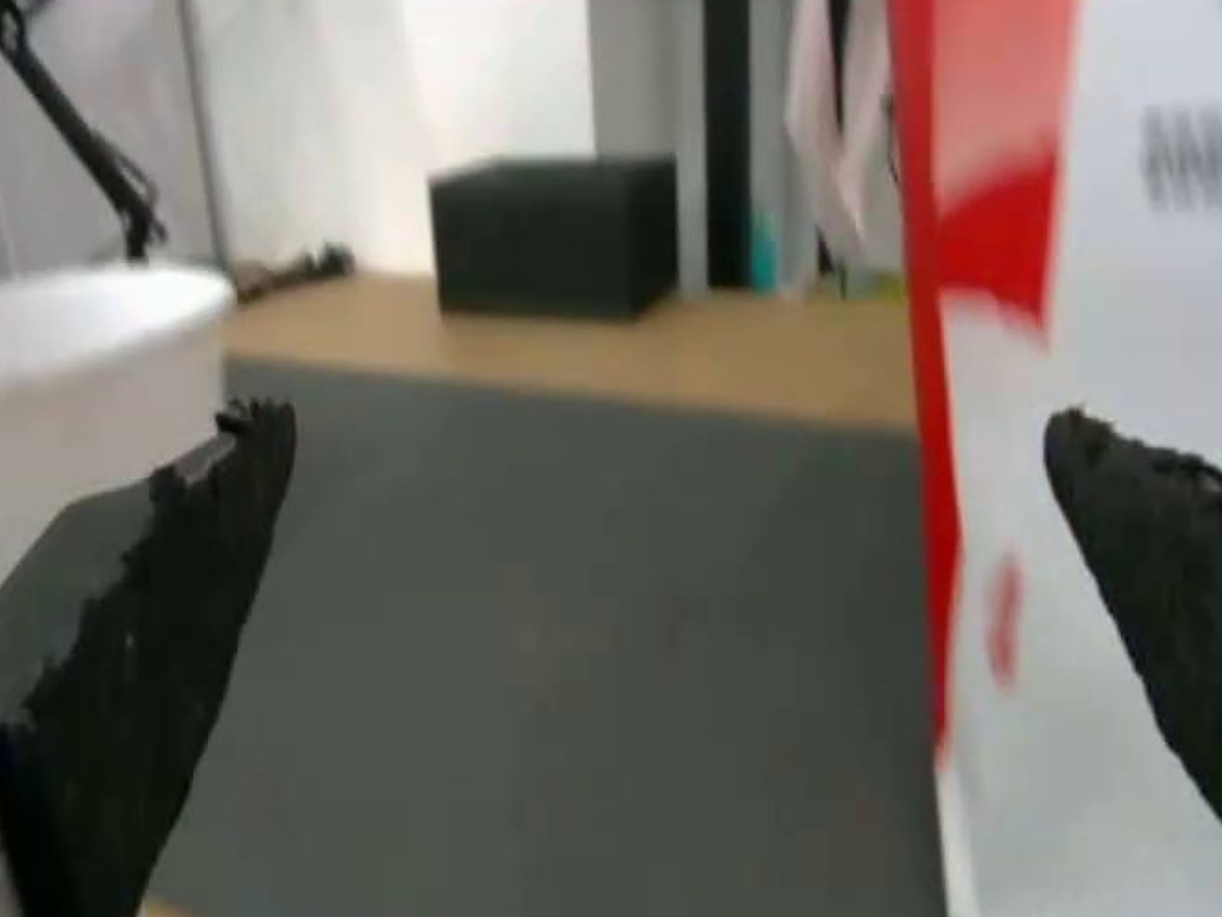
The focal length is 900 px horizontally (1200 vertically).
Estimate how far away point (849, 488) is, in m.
0.484
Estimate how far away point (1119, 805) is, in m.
0.211
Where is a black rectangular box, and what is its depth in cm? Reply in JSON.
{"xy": [538, 236], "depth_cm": 79.0}
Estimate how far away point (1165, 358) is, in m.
0.189
